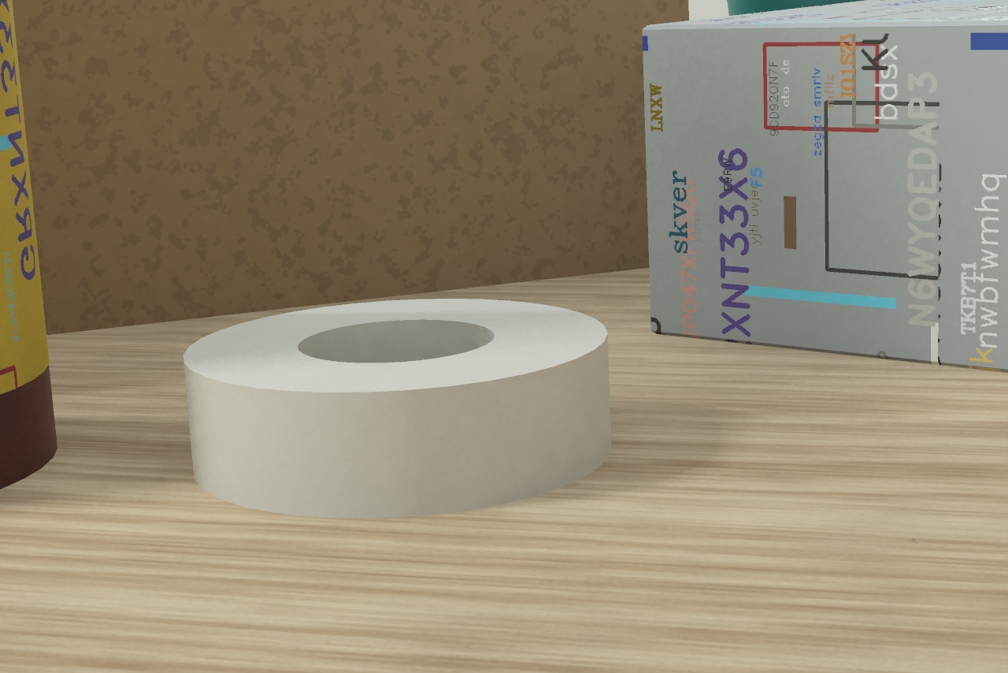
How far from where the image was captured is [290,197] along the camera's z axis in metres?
0.415

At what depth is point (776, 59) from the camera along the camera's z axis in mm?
343

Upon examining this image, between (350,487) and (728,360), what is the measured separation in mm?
111

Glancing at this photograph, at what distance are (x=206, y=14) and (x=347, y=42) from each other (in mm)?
33

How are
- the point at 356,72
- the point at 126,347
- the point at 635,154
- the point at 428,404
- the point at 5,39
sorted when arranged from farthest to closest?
the point at 635,154
the point at 356,72
the point at 126,347
the point at 5,39
the point at 428,404

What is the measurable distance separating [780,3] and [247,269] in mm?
318

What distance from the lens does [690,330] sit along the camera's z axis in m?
0.367

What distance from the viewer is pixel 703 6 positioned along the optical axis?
112.3 centimetres

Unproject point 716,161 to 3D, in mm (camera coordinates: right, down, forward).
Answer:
(42, -35, 356)

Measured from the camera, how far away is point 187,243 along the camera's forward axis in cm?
40.9

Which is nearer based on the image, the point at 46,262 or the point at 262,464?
the point at 262,464

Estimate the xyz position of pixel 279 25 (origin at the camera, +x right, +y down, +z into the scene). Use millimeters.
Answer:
(-51, -71, 407)

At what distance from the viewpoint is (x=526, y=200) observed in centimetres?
43.5

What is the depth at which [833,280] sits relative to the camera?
34.5 centimetres

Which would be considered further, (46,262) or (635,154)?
(635,154)

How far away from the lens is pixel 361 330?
0.999ft

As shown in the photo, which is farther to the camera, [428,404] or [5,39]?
[5,39]

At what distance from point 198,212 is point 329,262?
0.033 meters

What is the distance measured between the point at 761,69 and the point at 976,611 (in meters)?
0.156

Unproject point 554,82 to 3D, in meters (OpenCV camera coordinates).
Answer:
(0.012, -0.062, 0.432)

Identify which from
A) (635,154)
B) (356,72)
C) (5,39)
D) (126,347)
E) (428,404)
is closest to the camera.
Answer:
(428,404)

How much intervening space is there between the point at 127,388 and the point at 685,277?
11.4 cm

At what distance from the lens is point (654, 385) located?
33.1 cm
